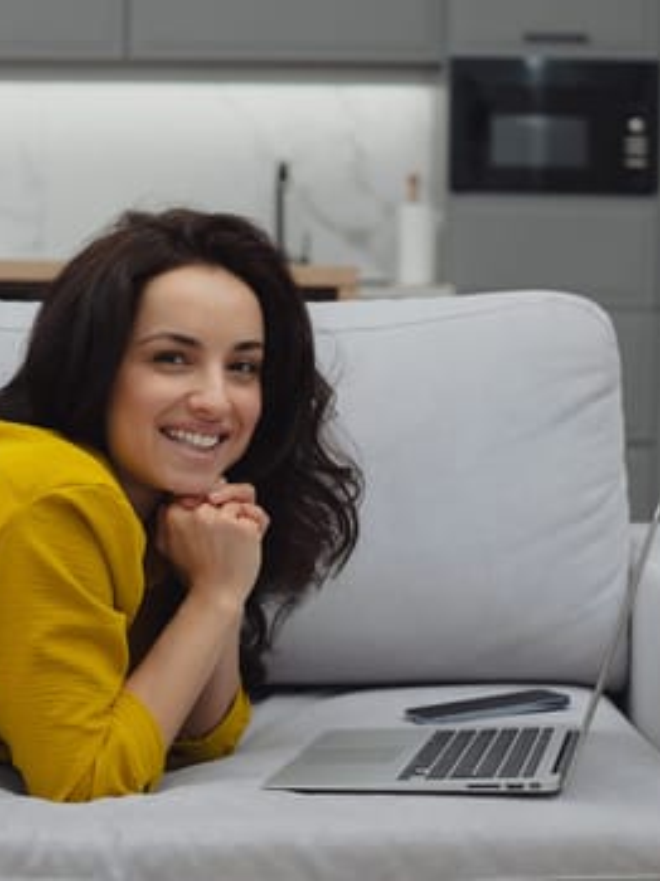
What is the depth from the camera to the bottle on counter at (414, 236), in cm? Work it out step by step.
Edge pixels: (417, 172), (415, 288)
Real size across the line of sight ~ 31.9 cm
Apparent size = sqrt((417 - 415)**2 + (288 - 172)**2) = 116 px
Focal length ~ 1780 px
Depth = focal length * real size / apparent size = 1780 * 31.9 / 116 = 489.5 cm
